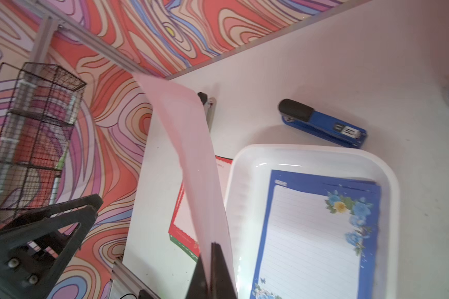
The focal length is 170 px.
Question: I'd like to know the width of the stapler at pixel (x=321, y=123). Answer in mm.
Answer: 43 mm

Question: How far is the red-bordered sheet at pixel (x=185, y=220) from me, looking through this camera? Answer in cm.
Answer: 51.5 cm

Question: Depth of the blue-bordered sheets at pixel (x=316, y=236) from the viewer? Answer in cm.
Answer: 31.5 cm

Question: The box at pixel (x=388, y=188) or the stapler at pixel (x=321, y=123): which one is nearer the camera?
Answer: The box

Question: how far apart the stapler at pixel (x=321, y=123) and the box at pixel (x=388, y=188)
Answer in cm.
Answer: 13.1 cm

